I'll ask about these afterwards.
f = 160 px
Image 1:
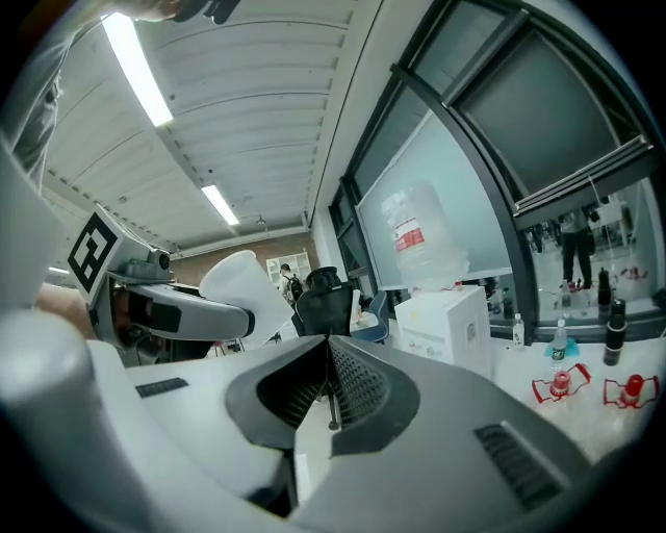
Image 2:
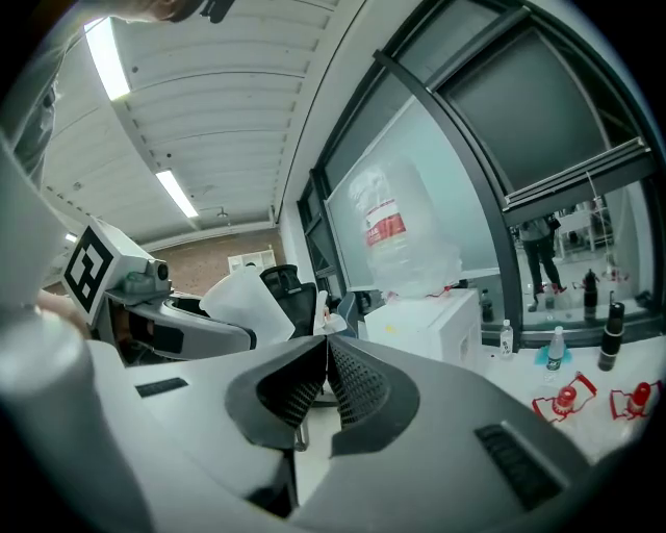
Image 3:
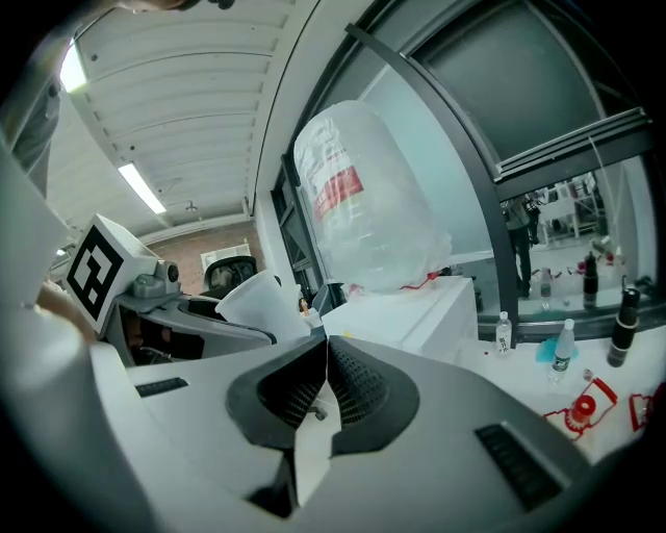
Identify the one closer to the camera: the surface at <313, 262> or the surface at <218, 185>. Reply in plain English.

The surface at <313, 262>, by the look of it.

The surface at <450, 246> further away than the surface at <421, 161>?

No

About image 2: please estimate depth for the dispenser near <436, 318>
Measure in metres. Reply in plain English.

Maybe 0.33m.

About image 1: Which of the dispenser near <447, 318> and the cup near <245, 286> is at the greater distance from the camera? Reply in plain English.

The dispenser.

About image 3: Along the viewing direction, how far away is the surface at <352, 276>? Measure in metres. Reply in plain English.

Somewhere near 0.35m.

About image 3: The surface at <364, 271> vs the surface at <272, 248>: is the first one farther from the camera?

No

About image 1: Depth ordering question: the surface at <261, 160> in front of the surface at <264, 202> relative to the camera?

Yes

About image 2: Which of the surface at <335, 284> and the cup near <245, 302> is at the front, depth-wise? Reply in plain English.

Closer: the cup near <245, 302>

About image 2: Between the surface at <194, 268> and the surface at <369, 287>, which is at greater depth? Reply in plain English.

It would be the surface at <194, 268>.

